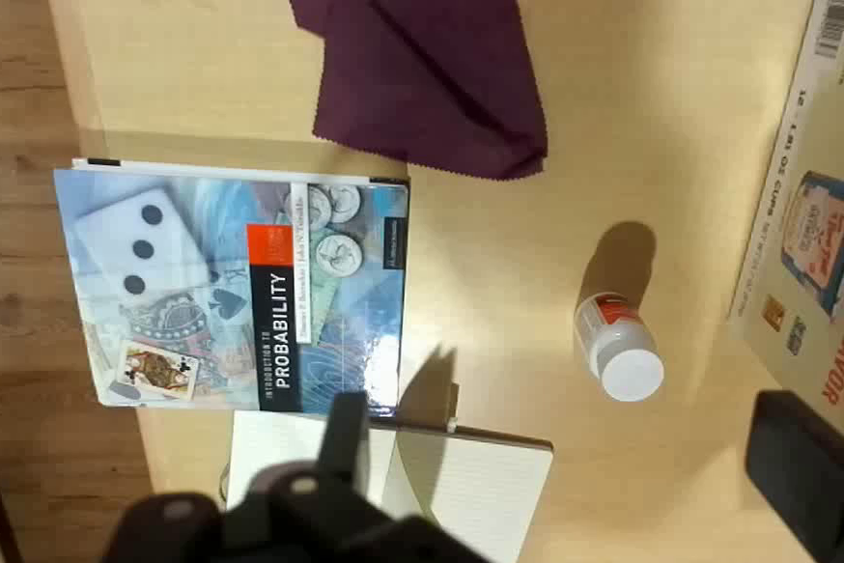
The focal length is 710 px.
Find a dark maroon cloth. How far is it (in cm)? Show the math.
Pixel: (429, 90)
Edges: (320, 89), (536, 89)
Span in the image = 536 - 320 = 216 px
True span: about 14.8 cm
Distance from the camera = focal length * true span / span in the image = 710 * 14.8 / 216 = 48.6 cm
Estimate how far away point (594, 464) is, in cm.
65.4
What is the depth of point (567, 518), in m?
0.69
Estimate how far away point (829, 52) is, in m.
0.45
